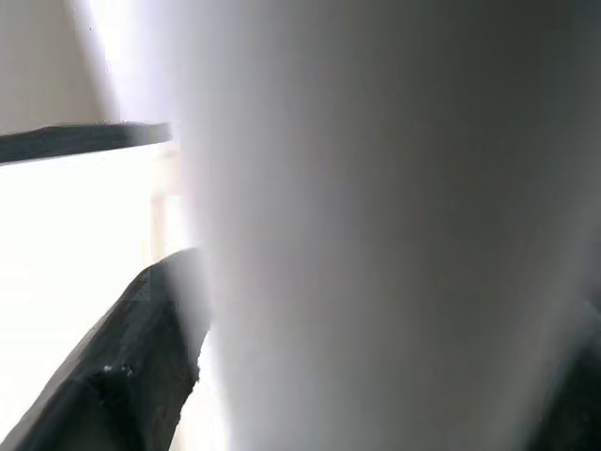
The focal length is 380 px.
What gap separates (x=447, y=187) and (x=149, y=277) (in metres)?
0.059

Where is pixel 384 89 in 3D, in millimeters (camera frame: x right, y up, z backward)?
(14, 22, -65)

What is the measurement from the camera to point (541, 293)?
7.2cm

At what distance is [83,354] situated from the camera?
2.29 inches

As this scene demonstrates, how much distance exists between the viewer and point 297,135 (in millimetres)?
73

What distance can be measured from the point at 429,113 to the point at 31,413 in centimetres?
7.6

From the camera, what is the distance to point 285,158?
0.074 meters

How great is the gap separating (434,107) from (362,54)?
0.051ft

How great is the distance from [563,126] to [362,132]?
1.34 inches

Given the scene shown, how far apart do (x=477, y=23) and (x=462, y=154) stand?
23 mm

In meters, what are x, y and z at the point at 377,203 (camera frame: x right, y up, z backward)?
(0.014, 0.003, -0.070)

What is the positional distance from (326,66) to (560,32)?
4.2 centimetres

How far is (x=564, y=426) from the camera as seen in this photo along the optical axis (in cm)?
6.6

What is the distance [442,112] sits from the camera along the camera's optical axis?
0.209ft

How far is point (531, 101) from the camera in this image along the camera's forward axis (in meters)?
0.062

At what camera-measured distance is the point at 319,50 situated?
66 millimetres

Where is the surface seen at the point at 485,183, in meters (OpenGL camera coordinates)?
(0.031, 0.006, -0.064)

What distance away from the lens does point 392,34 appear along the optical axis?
0.066 meters
